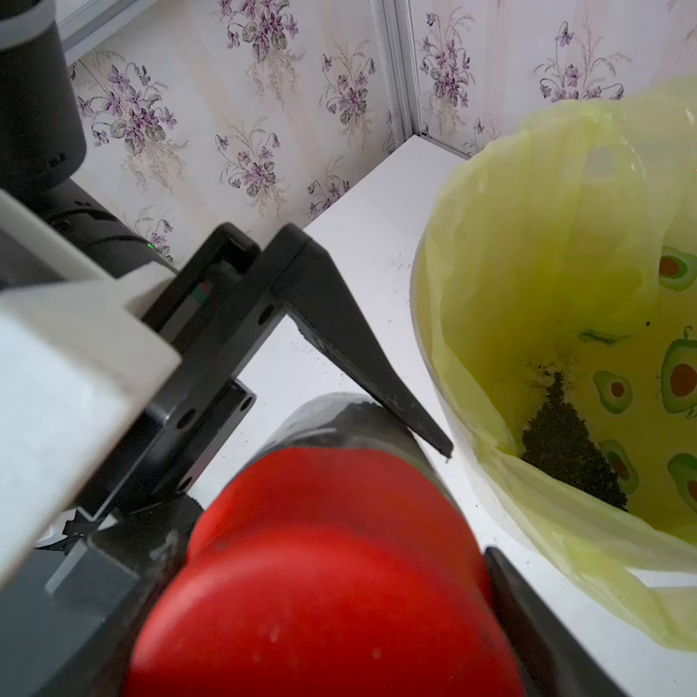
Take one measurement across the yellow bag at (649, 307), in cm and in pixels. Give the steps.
Physical size ~ 28.6 cm
Edges: (649, 91), (649, 633)
Size in pixels = 633 - 91 = 542 px
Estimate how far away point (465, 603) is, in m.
0.064
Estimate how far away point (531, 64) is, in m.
0.538
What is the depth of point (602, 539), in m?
0.164
